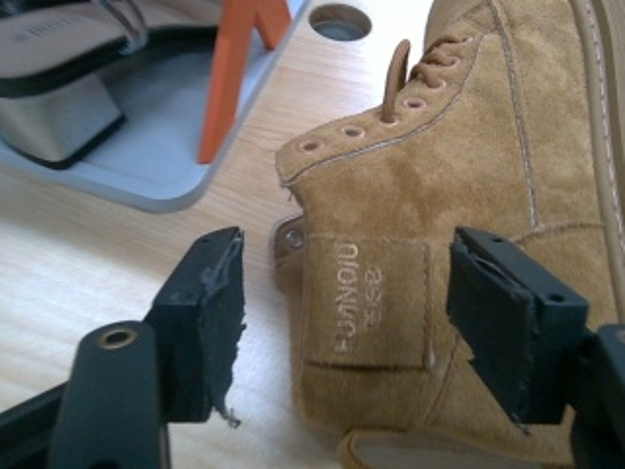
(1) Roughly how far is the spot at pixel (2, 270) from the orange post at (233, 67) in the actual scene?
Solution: 150 mm
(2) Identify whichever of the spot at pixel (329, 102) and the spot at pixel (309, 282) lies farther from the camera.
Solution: the spot at pixel (329, 102)
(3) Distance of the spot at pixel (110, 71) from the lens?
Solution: 264 mm
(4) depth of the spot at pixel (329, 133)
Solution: 153 mm
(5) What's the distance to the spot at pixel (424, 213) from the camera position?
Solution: 134 mm
